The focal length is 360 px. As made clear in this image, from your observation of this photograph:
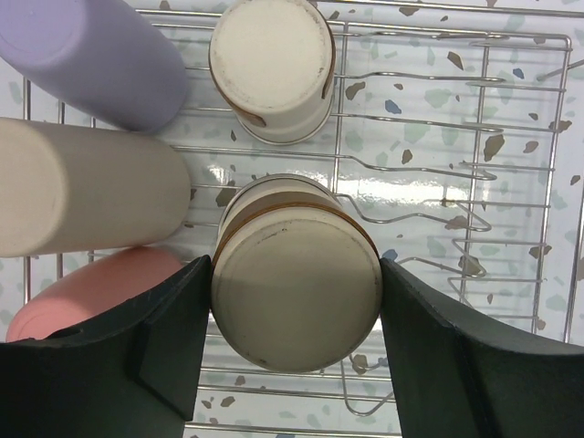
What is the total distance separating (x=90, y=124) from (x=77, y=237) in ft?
0.565

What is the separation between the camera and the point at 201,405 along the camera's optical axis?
32.1cm

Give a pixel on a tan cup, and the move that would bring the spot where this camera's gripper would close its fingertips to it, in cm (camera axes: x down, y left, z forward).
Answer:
[83,187], offset (-3.4, 9.5, 0.9)

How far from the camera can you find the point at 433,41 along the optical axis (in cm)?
29.5

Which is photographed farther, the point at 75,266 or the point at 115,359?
the point at 75,266

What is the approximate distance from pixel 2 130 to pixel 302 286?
14.0cm

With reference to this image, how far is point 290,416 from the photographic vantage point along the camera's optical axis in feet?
1.058

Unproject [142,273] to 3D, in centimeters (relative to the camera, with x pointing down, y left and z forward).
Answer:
(3.1, 10.1, 23.1)

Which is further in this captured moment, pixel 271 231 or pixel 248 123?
pixel 248 123

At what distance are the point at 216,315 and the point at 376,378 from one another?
0.788 ft

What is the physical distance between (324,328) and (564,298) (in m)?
0.293

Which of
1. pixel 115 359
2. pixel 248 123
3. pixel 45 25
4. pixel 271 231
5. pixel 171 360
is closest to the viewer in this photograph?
pixel 115 359

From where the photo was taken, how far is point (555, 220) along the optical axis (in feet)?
1.011

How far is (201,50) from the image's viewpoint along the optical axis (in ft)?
0.968

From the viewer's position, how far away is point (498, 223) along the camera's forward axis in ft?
1.011

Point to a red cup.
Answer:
[92, 292]

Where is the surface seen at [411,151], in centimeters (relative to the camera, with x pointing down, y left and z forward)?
(-6.2, -9.5, 30.3)

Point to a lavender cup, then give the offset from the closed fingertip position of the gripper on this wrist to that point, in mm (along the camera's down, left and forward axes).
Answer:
[101,55], offset (-103, 98, 28)

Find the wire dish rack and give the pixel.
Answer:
[511,182]

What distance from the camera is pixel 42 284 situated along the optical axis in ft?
1.022

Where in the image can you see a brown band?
(290, 199)

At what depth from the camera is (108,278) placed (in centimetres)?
20.5
